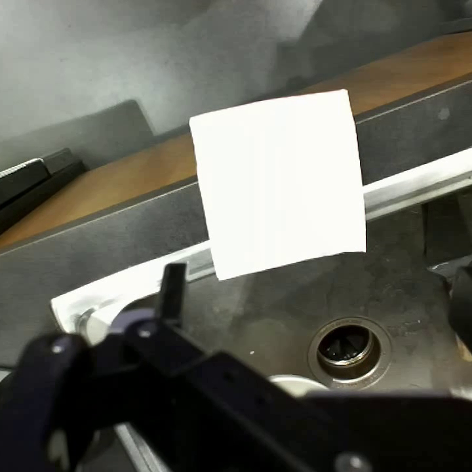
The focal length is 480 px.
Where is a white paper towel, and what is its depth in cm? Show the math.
Pixel: (275, 145)
Edge pixels: (266, 100), (296, 261)
Size in the image = √((296 − 266)² + (261 − 100)²) = 164 px
Actual size ≈ 15.0 cm
Depth = focal length × actual size ÷ size in the image = 480 × 15.0 ÷ 164 = 43.9 cm
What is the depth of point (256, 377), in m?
0.091
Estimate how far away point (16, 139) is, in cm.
122.6
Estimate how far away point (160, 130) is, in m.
1.225
